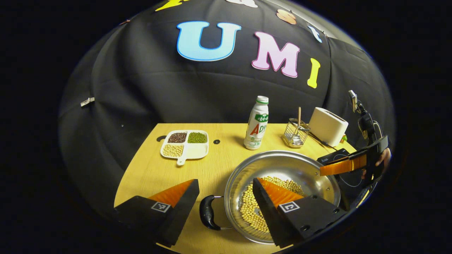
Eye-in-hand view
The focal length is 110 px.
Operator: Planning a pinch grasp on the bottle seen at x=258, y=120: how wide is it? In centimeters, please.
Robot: 5.9 cm.
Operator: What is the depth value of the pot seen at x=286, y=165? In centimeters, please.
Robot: 26.6 cm.
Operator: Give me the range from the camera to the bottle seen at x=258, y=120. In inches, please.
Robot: 12.9 in.
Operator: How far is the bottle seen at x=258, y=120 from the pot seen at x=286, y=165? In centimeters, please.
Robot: 17.1 cm.
